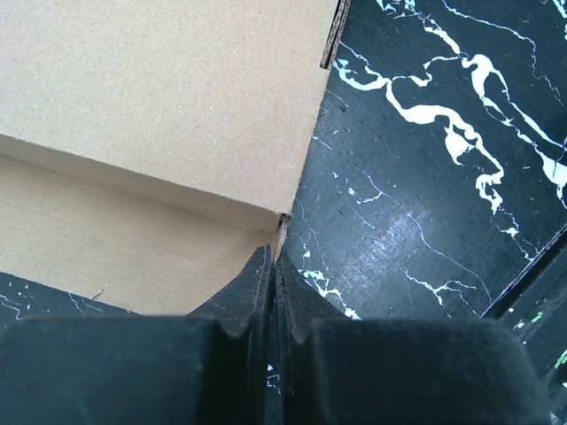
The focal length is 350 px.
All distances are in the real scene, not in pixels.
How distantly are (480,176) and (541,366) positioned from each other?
11.6 centimetres

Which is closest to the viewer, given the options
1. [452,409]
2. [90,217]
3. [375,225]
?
[452,409]

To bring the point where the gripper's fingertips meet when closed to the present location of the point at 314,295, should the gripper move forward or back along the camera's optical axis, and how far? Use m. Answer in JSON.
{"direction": "back", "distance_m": 0.055}

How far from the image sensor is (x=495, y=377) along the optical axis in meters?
0.030

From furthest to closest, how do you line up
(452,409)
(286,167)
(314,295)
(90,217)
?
1. (90,217)
2. (286,167)
3. (314,295)
4. (452,409)

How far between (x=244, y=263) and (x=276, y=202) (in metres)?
0.060

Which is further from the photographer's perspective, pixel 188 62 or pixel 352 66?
pixel 352 66

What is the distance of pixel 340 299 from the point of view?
19.7cm

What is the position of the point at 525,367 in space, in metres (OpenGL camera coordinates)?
(0.022, -0.014, -0.031)

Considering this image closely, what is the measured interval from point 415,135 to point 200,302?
0.155 m

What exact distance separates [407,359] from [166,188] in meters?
0.127

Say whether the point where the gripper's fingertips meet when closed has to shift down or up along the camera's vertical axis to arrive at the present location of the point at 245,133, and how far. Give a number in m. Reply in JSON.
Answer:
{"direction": "up", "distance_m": 0.050}

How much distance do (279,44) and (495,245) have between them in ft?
0.540

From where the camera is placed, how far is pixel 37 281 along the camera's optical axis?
7.39 inches

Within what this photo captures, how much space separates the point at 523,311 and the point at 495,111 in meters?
0.119

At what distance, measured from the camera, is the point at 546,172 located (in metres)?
0.204

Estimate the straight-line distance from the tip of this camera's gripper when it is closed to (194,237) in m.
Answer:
0.050

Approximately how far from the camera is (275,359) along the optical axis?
19.3cm

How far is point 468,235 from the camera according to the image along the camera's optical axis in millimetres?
200

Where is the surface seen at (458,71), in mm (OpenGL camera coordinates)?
(110, 87, -208)

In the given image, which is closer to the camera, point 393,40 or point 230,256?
point 230,256

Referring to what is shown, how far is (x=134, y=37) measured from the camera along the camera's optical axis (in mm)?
136

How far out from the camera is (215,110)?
0.134m

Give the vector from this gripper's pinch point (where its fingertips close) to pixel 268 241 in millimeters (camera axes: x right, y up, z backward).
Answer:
(-2, 6, -28)

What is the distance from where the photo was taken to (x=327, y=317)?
7.9 cm

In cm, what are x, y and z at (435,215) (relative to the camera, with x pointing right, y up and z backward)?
(9.2, 0.0, -20.1)

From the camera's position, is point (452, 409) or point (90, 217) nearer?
point (452, 409)
